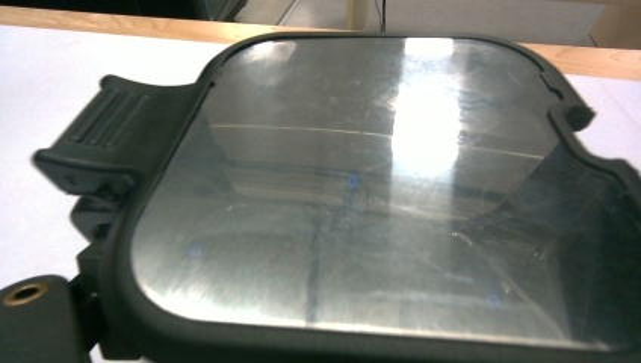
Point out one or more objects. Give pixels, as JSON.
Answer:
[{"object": "clear-lidded box", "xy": [363, 204]}]

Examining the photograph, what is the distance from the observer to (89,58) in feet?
0.82

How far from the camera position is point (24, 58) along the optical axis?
10.00 inches

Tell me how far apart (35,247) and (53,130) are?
0.282 feet

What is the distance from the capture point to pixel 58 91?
22.2cm

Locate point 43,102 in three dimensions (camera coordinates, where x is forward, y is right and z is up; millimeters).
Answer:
(214, -182, 52)

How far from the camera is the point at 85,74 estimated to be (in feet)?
0.77

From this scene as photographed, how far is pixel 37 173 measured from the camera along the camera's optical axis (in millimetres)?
173

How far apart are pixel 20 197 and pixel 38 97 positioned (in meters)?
0.09

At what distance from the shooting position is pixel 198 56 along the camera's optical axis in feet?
0.81

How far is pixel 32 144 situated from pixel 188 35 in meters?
0.16

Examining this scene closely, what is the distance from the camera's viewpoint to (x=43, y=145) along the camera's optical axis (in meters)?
0.19

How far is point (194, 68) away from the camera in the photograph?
0.24 m

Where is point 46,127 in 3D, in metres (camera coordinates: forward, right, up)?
(0.197, -0.165, 0.032)
